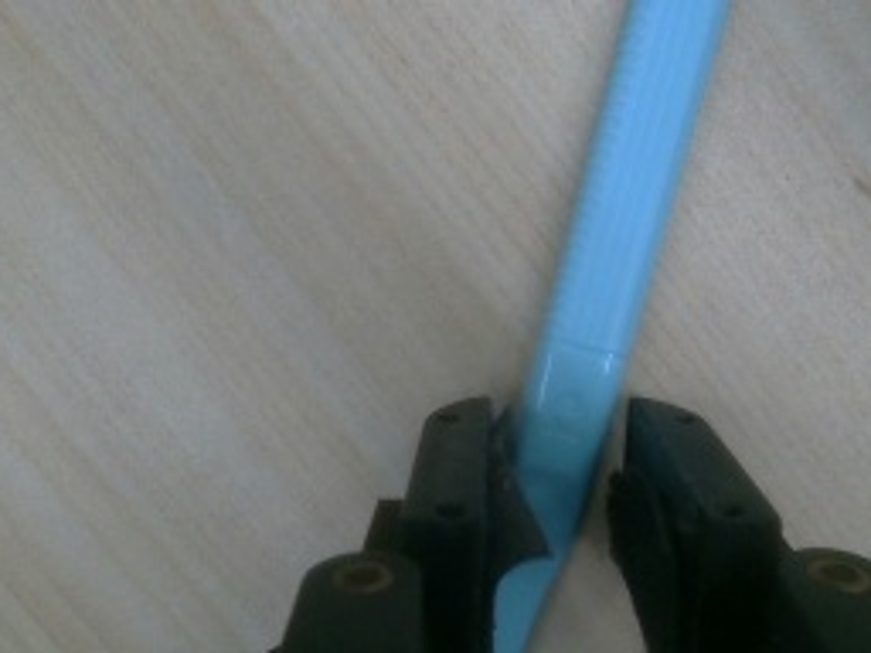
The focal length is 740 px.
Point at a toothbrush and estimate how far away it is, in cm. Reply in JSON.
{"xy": [671, 35], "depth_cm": 9.2}
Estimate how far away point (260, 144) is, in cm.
10.3
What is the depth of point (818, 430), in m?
0.106
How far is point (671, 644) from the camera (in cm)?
7.4
